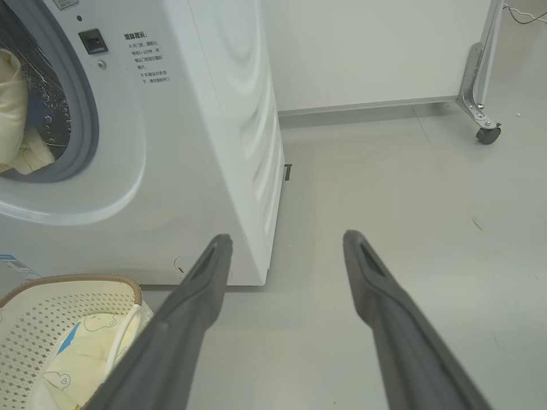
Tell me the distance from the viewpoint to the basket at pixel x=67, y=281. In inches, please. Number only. 19.8
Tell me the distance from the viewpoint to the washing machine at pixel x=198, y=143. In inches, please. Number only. 12.8
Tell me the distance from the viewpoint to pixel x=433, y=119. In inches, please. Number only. 35.7
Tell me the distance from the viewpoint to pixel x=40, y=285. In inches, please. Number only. 19.9
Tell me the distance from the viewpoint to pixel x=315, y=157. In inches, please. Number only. 34.1
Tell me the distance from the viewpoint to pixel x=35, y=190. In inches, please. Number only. 17.8
